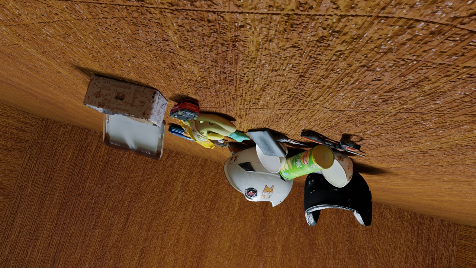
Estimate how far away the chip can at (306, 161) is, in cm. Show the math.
Edge pixels: (279, 171), (333, 154)
Physical size across the line of sight: about 17.5 cm
Size in the image = sqrt((333 - 279)^2 + (171 - 154)^2) = 57 px
Focal length: about 340 px
Depth = focal length * physical size / size in the image = 340 * 17.5 / 57 = 104.4 cm
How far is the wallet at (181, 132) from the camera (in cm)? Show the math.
Edge pixels: (168, 130), (194, 140)
Physical size across the line of sight: about 11.6 cm
Size in the image = sqrt((194 - 168)^2 + (140 - 130)^2) = 28 px
Depth = focal length * physical size / size in the image = 340 * 11.6 / 28 = 140.9 cm
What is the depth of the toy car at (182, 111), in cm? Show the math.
Edge pixels: (170, 110), (199, 109)
Physical size across the line of sight: about 7.4 cm
Size in the image = sqrt((199 - 170)^2 + (110 - 109)^2) = 29 px
Depth = focal length * physical size / size in the image = 340 * 7.4 / 29 = 86.8 cm
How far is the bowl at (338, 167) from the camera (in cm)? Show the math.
Edge pixels: (347, 156), (330, 183)
Physical size across the line of sight: about 9.8 cm
Size in the image = sqrt((347 - 330)^2 + (183 - 156)^2) = 32 px
Depth = focal length * physical size / size in the image = 340 * 9.8 / 32 = 104.1 cm
